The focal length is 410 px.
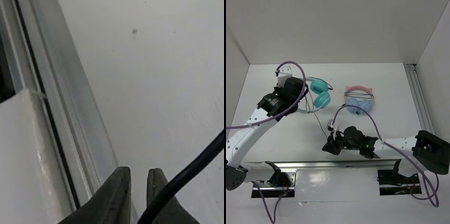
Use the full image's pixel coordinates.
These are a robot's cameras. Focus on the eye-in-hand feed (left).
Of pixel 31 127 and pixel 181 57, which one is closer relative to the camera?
pixel 181 57

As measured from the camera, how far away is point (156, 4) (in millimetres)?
286

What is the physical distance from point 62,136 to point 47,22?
0.100 m

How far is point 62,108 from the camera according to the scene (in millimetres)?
299

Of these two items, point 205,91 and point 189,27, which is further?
point 189,27

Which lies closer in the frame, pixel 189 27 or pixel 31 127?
pixel 189 27

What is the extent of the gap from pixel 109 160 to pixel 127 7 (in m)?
0.112

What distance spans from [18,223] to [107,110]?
0.096m

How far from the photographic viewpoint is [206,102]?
0.243 meters

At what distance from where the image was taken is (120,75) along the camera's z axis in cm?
28.1

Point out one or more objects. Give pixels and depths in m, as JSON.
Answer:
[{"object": "aluminium rail", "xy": [47, 55], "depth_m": 0.324}]

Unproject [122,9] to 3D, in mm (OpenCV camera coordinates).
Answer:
(8, -75, 300)

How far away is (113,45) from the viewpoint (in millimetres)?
293

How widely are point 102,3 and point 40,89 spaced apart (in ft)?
0.261

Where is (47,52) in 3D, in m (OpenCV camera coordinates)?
(-0.049, -0.046, 0.325)

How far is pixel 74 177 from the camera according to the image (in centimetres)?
27.4

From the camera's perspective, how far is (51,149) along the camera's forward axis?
11.38 inches

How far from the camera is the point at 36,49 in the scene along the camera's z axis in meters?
0.333
